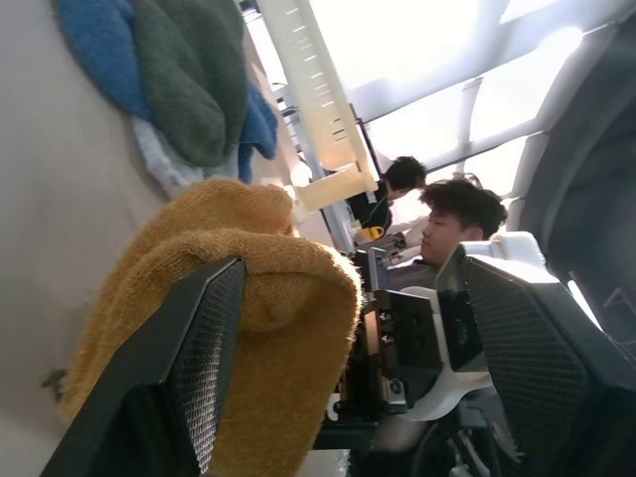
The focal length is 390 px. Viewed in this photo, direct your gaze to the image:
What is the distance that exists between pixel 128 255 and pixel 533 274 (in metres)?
0.10

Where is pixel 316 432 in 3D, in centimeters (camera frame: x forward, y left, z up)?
(11.5, 0.1, -5.7)

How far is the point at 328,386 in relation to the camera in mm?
116

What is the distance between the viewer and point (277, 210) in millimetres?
140

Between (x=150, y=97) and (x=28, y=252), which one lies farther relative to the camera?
(x=150, y=97)

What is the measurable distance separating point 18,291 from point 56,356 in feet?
0.06

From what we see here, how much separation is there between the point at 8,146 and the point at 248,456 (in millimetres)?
117

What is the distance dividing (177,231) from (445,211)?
2.976 feet

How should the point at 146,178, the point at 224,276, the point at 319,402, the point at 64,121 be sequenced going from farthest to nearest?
the point at 146,178 > the point at 64,121 > the point at 319,402 > the point at 224,276

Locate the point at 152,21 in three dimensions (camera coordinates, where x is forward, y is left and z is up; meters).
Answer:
(0.196, 0.084, 0.111)

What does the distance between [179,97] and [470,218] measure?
858 millimetres

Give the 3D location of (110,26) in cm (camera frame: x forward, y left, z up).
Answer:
(17.4, 9.3, 9.6)

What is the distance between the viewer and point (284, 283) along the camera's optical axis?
0.11 meters

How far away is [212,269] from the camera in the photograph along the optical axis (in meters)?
0.09

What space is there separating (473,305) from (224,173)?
0.580 ft

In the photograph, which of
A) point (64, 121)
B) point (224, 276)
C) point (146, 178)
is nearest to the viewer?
point (224, 276)

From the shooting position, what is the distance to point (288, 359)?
121mm

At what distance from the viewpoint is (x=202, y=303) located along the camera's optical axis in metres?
0.07

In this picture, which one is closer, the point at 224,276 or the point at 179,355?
the point at 179,355

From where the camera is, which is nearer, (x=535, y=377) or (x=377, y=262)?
(x=535, y=377)

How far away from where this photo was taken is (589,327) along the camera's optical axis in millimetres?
64

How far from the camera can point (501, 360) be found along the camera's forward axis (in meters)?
0.08

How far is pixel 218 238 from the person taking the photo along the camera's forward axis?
0.10 m
